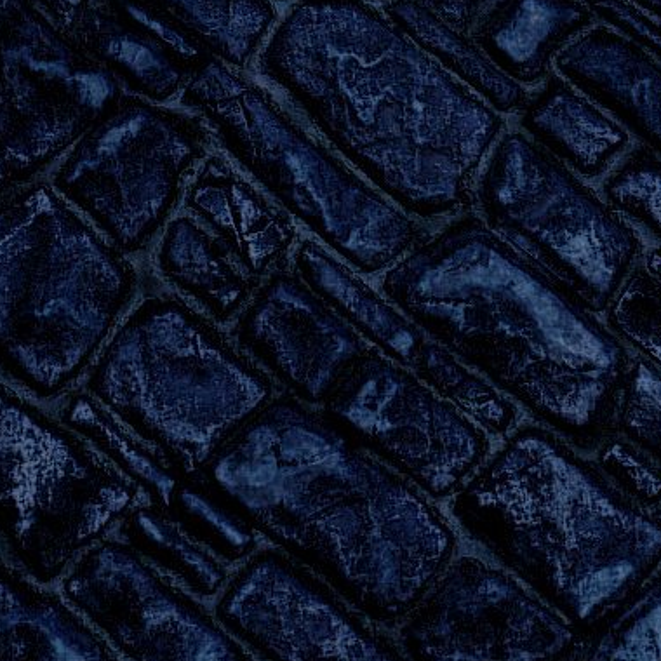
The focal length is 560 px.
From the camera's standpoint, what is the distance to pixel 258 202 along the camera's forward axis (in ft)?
9.43

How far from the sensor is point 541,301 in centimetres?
300

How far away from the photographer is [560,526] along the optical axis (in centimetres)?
281

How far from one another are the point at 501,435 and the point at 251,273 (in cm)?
146

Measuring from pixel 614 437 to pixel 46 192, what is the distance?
10.0 feet

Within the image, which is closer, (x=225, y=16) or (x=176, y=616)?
(x=176, y=616)

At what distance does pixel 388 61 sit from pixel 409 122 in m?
0.33

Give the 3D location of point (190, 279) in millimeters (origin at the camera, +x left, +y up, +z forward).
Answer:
(706, 246, 2746)

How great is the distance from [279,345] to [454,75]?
1.63 metres

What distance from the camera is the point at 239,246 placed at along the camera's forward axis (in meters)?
2.82

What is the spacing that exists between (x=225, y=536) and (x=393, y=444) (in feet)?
3.08

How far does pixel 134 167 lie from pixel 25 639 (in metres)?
2.38

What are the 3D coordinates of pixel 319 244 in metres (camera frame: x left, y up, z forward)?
(0.08, 0.41, 2.88)

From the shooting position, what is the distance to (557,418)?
2903 mm

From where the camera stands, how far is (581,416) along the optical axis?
9.59ft

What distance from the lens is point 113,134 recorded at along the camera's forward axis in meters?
2.82

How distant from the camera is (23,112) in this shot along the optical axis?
9.06 ft

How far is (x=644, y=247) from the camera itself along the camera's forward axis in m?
3.13

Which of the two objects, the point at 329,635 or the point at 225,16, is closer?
the point at 329,635

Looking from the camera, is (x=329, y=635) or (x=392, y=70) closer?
(x=329, y=635)

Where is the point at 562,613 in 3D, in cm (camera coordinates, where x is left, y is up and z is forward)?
(-110, -137, 273)
